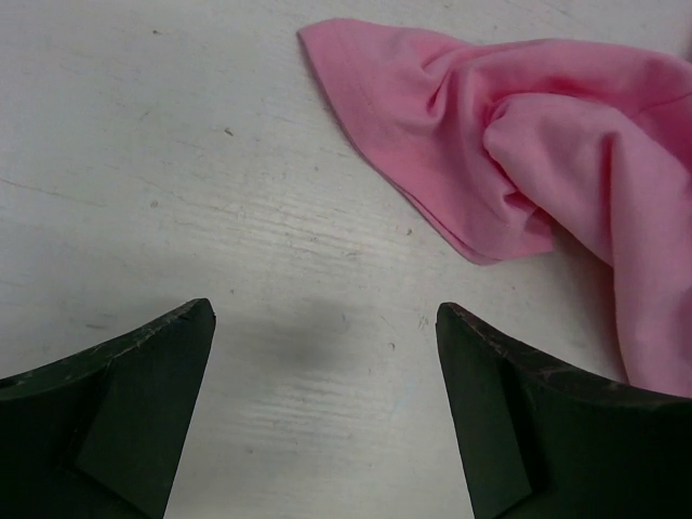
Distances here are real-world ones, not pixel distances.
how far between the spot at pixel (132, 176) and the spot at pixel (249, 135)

50 millimeters

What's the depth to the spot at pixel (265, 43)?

184 millimeters

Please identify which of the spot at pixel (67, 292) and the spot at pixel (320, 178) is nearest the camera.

the spot at pixel (67, 292)

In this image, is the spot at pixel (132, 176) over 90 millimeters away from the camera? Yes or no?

yes

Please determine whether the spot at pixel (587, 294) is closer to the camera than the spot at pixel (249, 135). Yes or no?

no

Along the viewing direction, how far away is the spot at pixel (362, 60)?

190 millimeters

